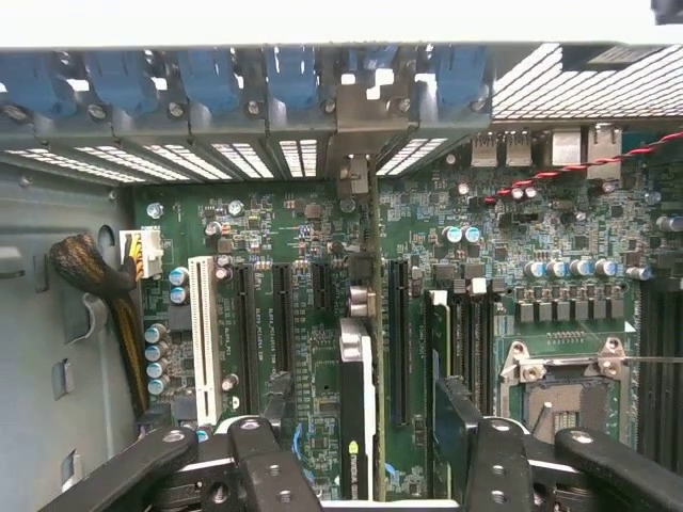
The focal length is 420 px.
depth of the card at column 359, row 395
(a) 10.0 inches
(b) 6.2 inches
(b)
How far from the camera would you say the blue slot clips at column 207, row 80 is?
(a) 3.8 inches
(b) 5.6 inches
(a)
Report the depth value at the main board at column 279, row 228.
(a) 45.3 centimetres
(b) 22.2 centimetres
(b)
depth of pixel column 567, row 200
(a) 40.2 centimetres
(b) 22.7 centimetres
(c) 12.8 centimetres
(b)
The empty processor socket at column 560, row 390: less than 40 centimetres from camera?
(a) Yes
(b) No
(a)
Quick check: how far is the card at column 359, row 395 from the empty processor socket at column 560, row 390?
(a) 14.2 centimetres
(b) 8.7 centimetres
(a)
